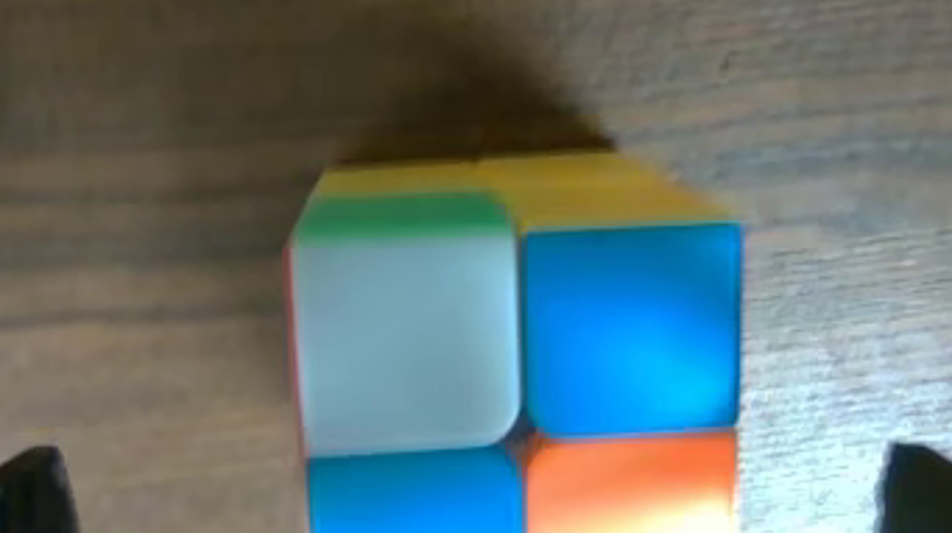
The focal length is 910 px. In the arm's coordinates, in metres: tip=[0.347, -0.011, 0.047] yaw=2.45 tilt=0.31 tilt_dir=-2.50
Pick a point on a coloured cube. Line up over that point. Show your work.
Coloured cube: at (512, 286)
Where the gripper would land: (446, 471)
Gap right in the picture ≈ 0.007 m
Gap up in the picture ≈ 0.021 m
Picture right, in the arm's axes = (cos(yaw), sin(yaw)) = (cos(2.45), sin(2.45)) = (-0.770, 0.638)
Picture up, in the arm's axes = (-sin(yaw), cos(yaw)) = (-0.638, -0.770)
Move = gap right × picture right + gap up × picture up = 0.007 × (-0.770, 0.638) + 0.021 × (-0.638, -0.770) = (-0.019, -0.012) m
Target = tip + move = (0.347, -0.011) + (-0.019, -0.012) = (0.328, -0.023) m
Length of the move = √((-0.019)² + (-0.012)²) = 0.022 m
Already lined up (within 0.02 m)? 0.022 ≥ 0.02, so no
